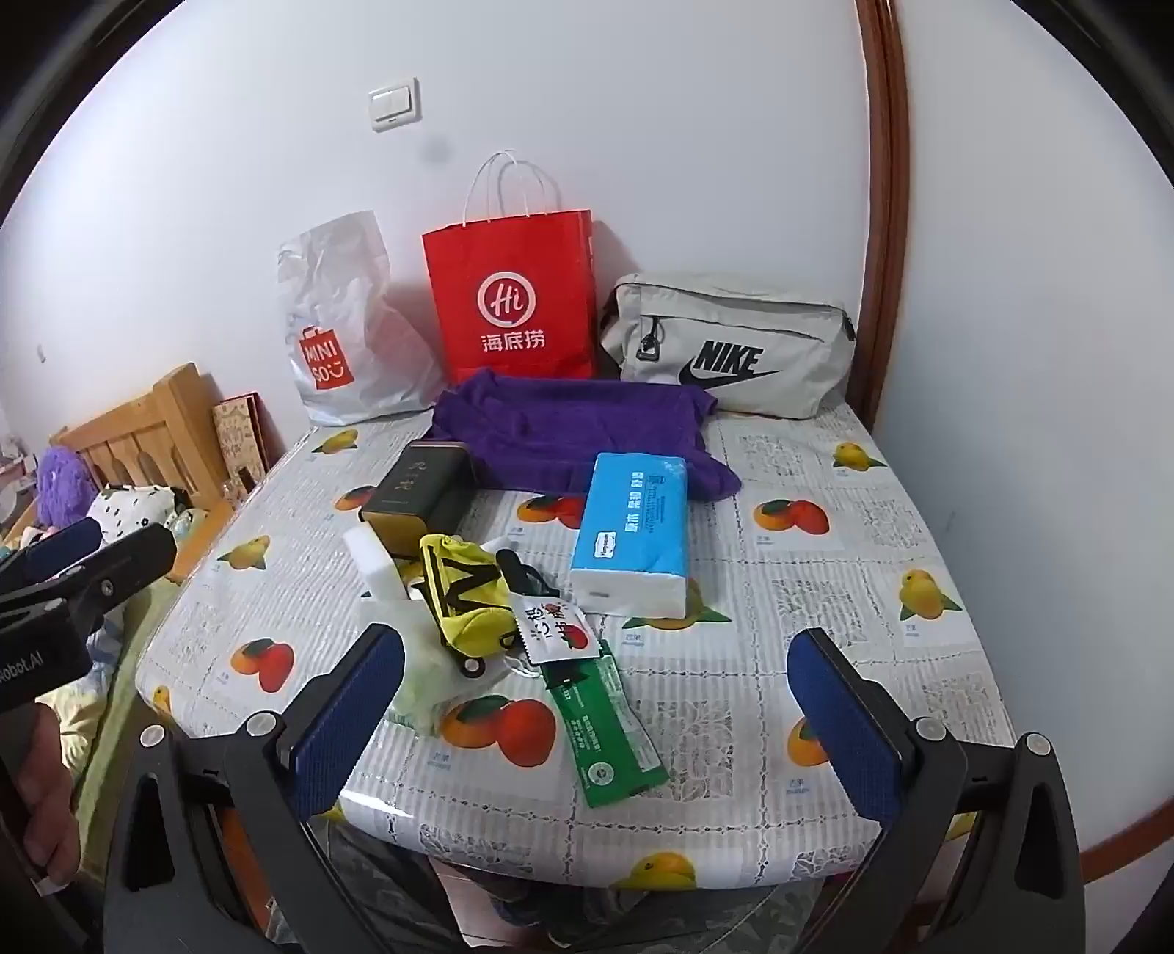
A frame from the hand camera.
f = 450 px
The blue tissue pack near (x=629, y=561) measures 86 millimetres across.
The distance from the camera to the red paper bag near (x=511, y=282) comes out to 575 millimetres.
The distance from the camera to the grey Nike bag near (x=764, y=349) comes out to 565 millimetres.
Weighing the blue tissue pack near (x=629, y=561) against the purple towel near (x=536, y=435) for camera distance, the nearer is the blue tissue pack.
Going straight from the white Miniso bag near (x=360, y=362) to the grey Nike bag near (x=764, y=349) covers 567 millimetres.
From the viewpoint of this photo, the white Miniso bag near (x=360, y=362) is 564 millimetres away.
